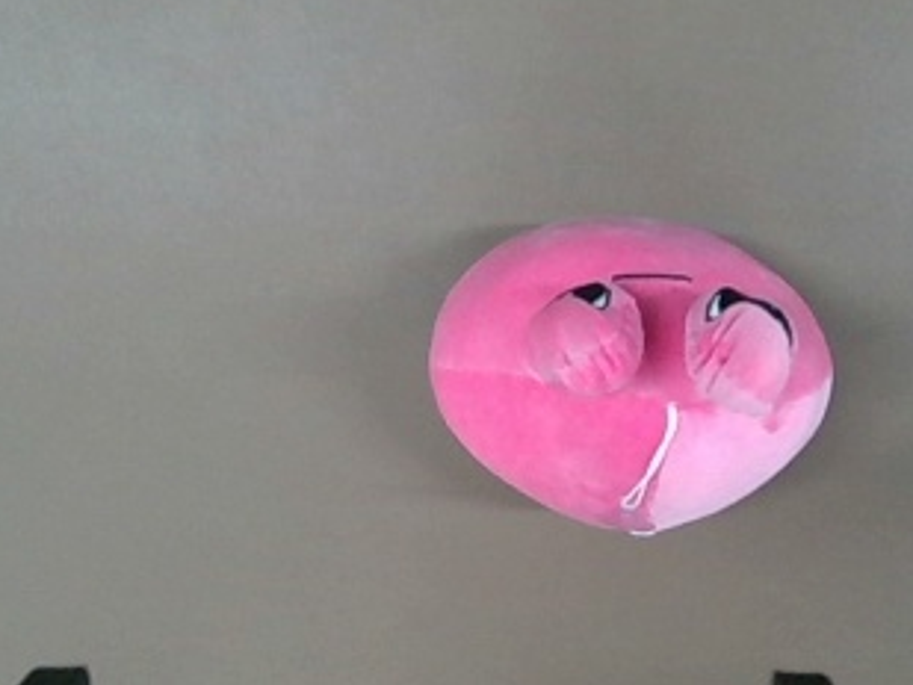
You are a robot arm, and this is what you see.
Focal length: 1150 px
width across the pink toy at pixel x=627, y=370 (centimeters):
17
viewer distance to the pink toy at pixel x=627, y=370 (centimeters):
46
